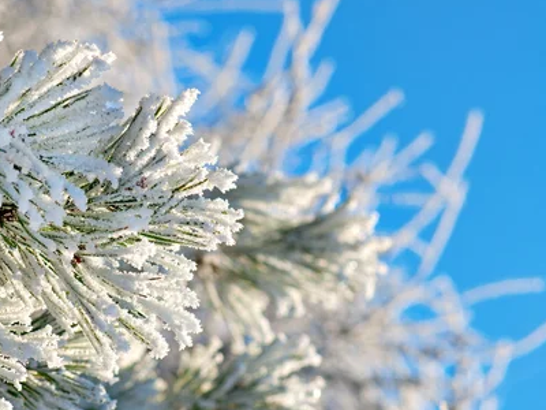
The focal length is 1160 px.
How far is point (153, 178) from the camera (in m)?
0.425
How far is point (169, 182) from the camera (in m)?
0.429
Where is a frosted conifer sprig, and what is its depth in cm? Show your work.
Location: (290, 254)
Endpoints: (202, 302), (370, 213)
Size in pixels = sqrt((370 - 202)^2 + (302 - 213)^2) = 190 px
True size: about 11.0 cm
Distance = focal length * true size / size in pixels = 1160 * 11.0 / 190 = 67.2 cm
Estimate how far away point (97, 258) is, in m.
0.426
